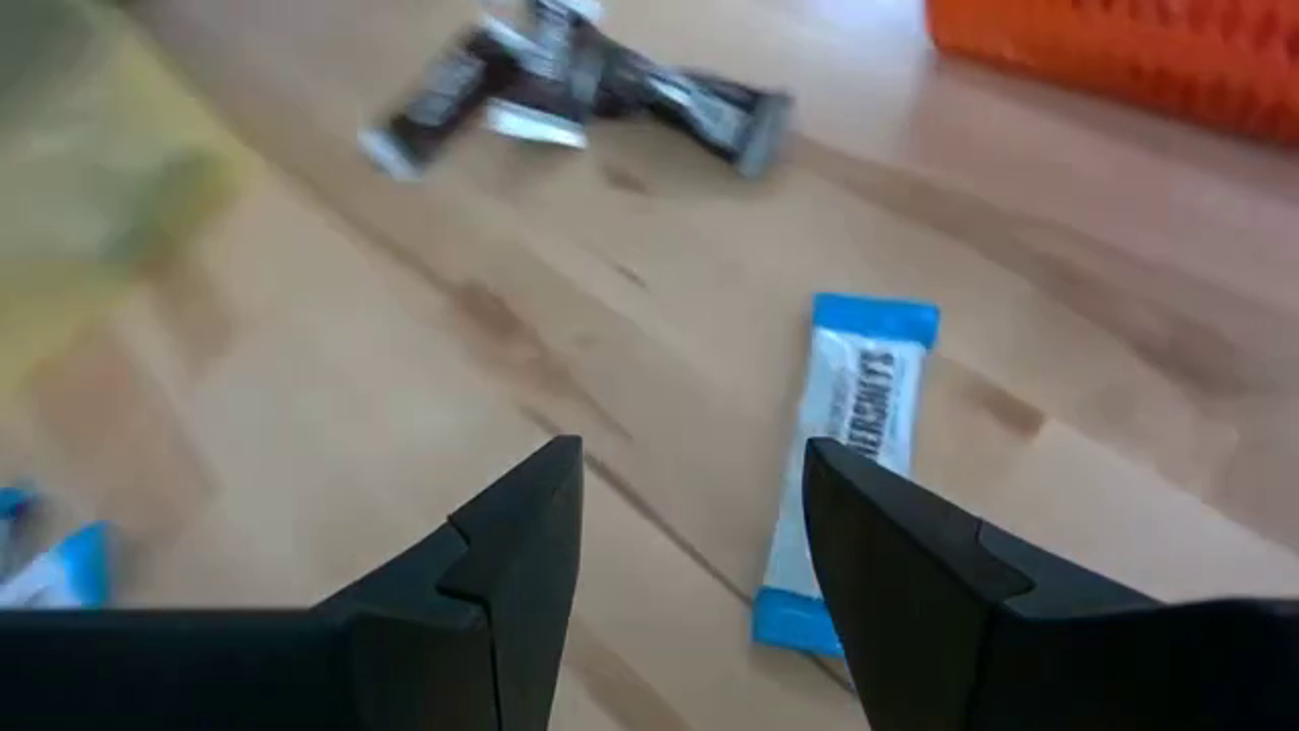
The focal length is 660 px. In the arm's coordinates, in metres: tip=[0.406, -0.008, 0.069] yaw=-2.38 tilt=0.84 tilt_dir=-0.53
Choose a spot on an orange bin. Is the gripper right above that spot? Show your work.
Orange bin: pixel (1192, 57)
Spot straight below the gripper: (767, 544)
Offset right in the image ≈ 0.123 m
Offset up in the image ≈ 0.116 m
Image right, in the arm's axes = (cos(yaw), sin(yaw)) = (cos(-2.38), sin(-2.38)) = (-0.724, -0.690)
Image up, in the arm's axes = (-sin(yaw), cos(yaw)) = (0.690, -0.724)
Move = offset right × image right + offset up × image up = 0.123 × (-0.724, -0.690) + 0.116 × (0.690, -0.724) = (-0.009, -0.169) m
Target = tip + move = (0.406, -0.008) + (-0.009, -0.169) = (0.397, -0.177) m
Distance to move = √((-0.009)² + (-0.169)²) = 0.169 m
Lined up (within 0.02 m)? 0.169 ≥ 0.02, so no
